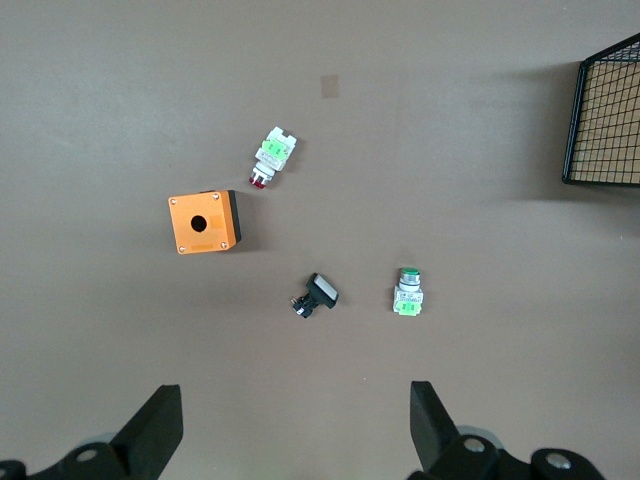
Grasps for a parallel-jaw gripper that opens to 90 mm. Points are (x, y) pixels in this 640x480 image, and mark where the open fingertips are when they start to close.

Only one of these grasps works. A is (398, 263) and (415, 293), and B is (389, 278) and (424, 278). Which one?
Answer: B

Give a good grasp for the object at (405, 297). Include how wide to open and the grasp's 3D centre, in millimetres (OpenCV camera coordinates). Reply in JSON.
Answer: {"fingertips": [[386, 289], [427, 290]], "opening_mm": 59, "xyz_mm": [122, 66, 563]}

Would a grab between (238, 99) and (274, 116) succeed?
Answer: No

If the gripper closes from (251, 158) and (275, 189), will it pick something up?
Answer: Yes

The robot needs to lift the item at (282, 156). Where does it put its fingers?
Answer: [[254, 149], [290, 169]]

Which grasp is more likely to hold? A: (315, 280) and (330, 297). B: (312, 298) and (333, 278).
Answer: B

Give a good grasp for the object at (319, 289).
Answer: [[306, 272], [339, 305]]

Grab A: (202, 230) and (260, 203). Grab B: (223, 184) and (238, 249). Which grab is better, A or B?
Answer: B

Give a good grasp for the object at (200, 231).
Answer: [[213, 186], [220, 251]]

